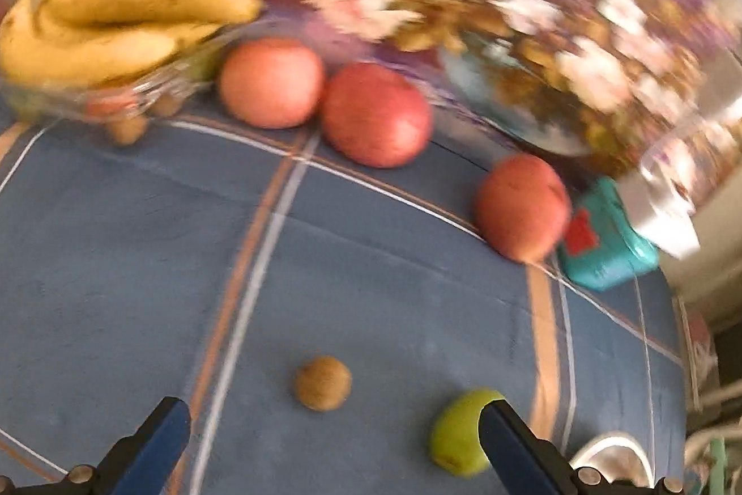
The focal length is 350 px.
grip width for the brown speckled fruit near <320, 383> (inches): 1.0
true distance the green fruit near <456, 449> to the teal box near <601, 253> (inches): 8.5
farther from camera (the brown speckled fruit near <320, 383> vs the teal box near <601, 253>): teal box
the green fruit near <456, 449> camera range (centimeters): 14.9
